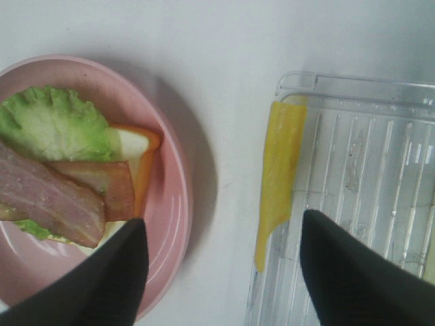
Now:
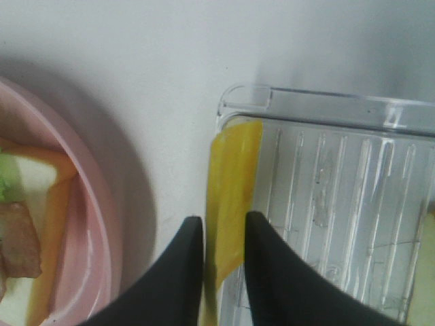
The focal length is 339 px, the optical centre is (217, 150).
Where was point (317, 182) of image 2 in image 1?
[350, 155]
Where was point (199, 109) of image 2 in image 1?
[255, 97]
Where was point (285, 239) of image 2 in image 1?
[322, 202]
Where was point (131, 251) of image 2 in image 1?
[196, 210]
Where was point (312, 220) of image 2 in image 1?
[346, 186]
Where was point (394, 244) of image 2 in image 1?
[413, 207]
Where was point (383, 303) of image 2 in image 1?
[404, 257]
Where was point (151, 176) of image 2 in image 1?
[215, 150]
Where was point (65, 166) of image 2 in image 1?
[153, 138]
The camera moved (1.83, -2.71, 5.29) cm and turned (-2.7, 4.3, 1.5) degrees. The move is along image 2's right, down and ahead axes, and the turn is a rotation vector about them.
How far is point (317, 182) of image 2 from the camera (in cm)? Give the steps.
Same point in image 1: (350, 155)
Lens distortion: small
Corrected for the turn = (350, 155) rotated by (2.7, -4.3, -1.5) degrees = (321, 136)
Disparity in y = 136 - 182 = -46 px
Pixels from centre = 136 - 150 = -14 px
Depth = (focal length * move down - pixels from centre * move ahead) / disparity = (339 * (-2.71) - (-14) * 5.29) / (-46) = (-918.69 - (-74.06)) / (-46) = -844.63 / (-46) = 18.4 cm
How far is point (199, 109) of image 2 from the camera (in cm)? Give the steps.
Same point in image 1: (255, 97)
Lens distortion: small
Corrected for the turn = (255, 97) rotated by (2.7, -4.3, -1.5) degrees = (228, 80)
Disparity in x = 228 - 199 = 29 px
Pixels from centre = 228 - 217 = 11 px
Depth = (focal length * move right - pixels from centre * move ahead) / disparity = (339 * 1.83 - 11 * 5.29) / 29 = (620.37 - 58.19) / 29 = 562.18 / 29 = 19.4 cm
